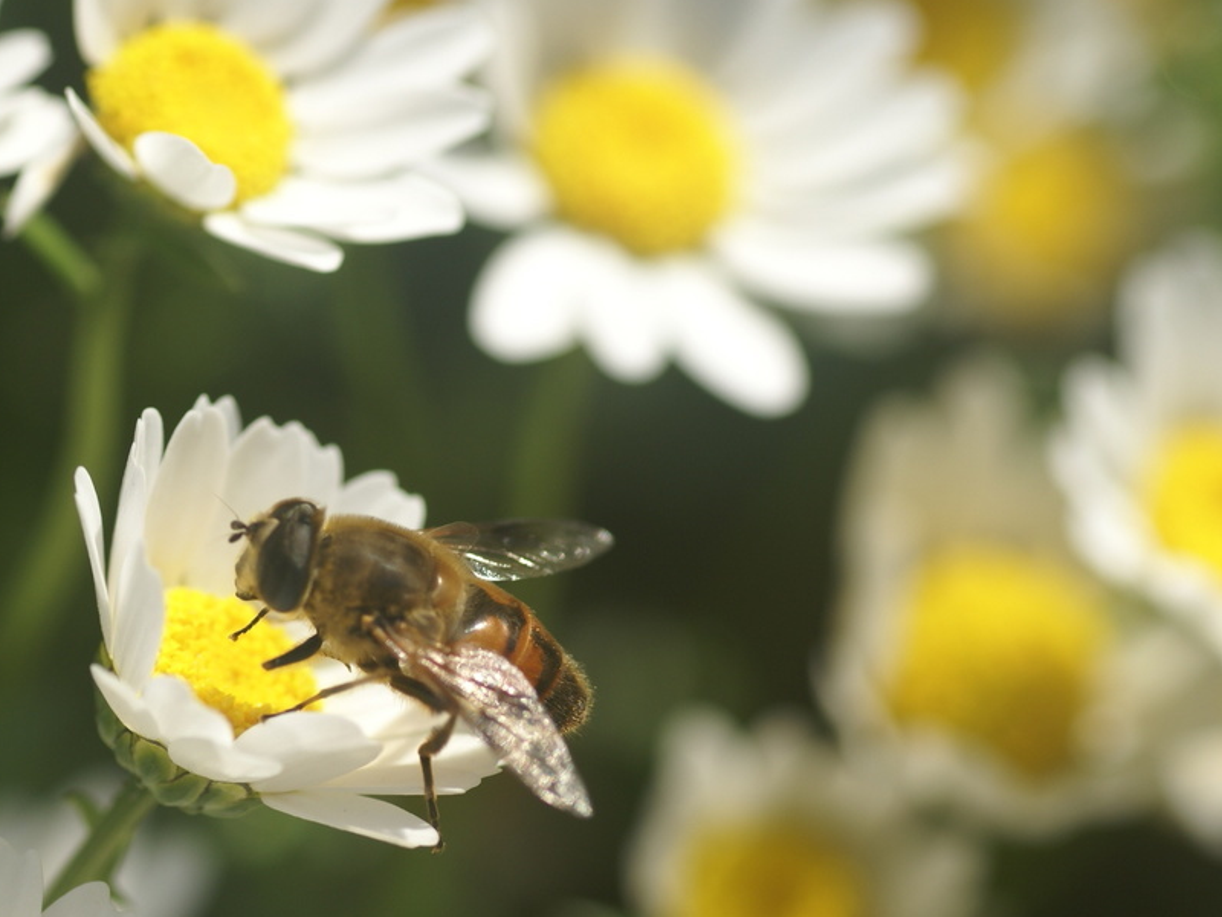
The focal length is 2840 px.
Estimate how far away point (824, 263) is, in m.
0.124
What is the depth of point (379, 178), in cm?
10.2
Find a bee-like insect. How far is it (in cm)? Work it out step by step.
Location: (434, 627)
Edges: (237, 521), (585, 714)
Span in the image = √((585 − 237)² + (714 − 521)²) = 398 px
Physical span ≈ 1.3 cm
Depth = focal length × physical span / span in the image = 2840 × 1.3 / 398 = 9.3 cm
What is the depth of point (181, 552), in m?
0.092
